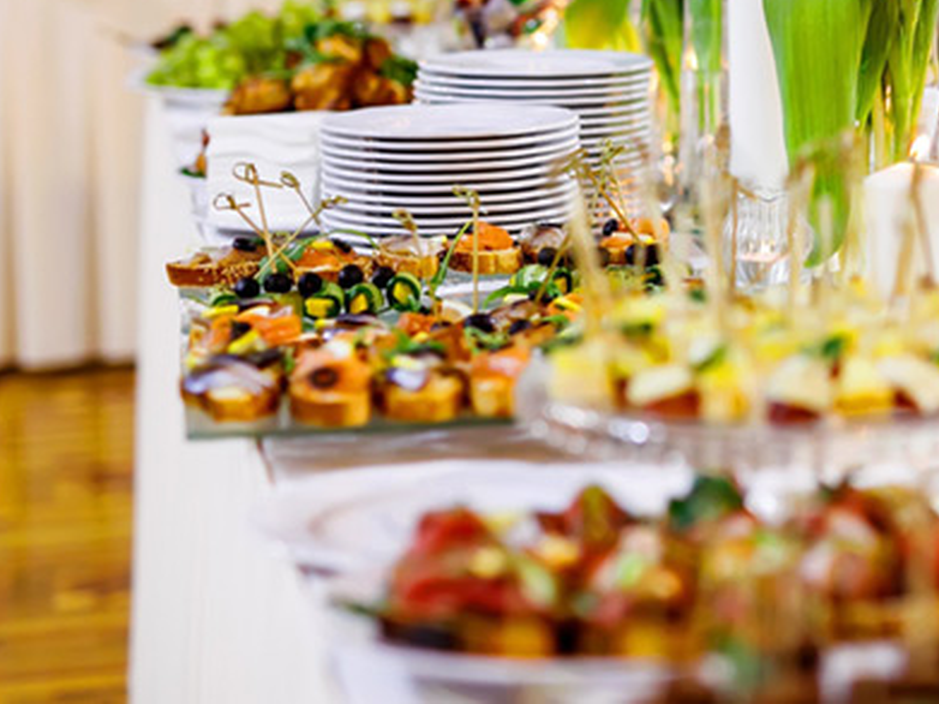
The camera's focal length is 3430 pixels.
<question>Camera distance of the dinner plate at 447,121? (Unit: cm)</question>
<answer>About 312.8 cm.</answer>
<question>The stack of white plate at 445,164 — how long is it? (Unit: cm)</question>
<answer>About 22.6 cm.</answer>
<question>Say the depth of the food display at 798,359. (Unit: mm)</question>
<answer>About 2054 mm.</answer>
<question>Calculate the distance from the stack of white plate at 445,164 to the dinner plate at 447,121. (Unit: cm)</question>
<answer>About 13.3 cm.</answer>
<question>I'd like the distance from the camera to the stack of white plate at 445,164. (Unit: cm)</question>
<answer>About 300.4 cm.</answer>
